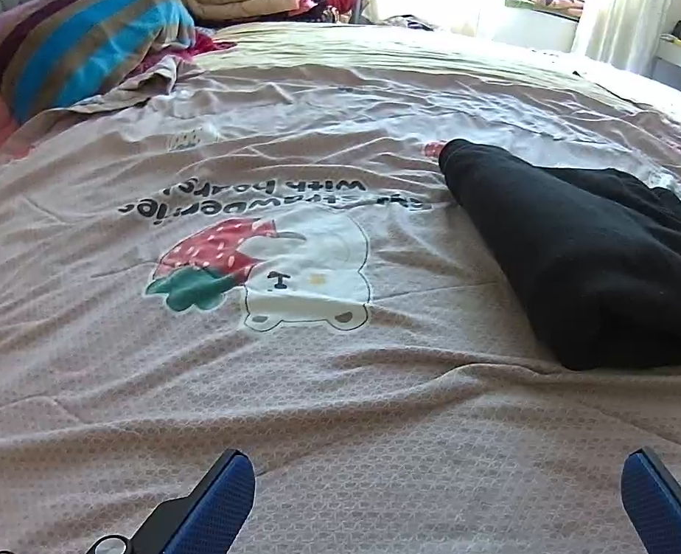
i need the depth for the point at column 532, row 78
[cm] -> about 95.5 centimeters
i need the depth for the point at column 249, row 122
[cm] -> about 53.3 centimeters
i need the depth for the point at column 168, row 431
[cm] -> about 18.3 centimeters
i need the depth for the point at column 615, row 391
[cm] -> about 20.1 centimeters
